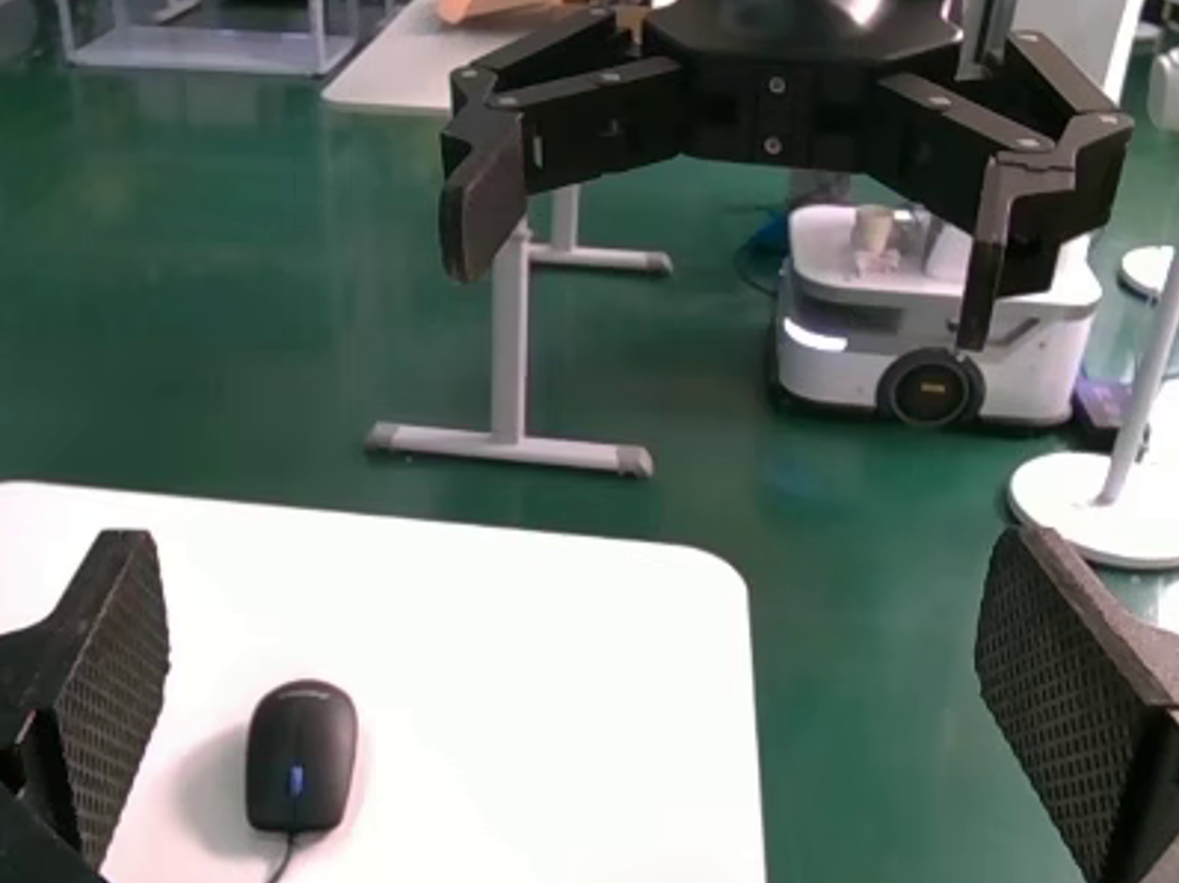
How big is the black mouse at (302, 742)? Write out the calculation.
Actual size ~ 8.4 cm
Edges: (302, 682), (302, 834)
Size in pixels = 834 - 682 = 152 px
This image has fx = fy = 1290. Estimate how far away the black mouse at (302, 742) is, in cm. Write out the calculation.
Distance = focal length * actual size / size in pixels = 1290 * 8.4 / 152 = 71.3 cm
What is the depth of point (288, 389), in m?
2.94
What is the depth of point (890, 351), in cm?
277.7
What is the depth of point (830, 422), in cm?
290.6
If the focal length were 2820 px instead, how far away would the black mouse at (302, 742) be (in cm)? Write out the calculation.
Distance = focal length * actual size / size in pixels = 2820 * 8.4 / 152 = 155.8 cm
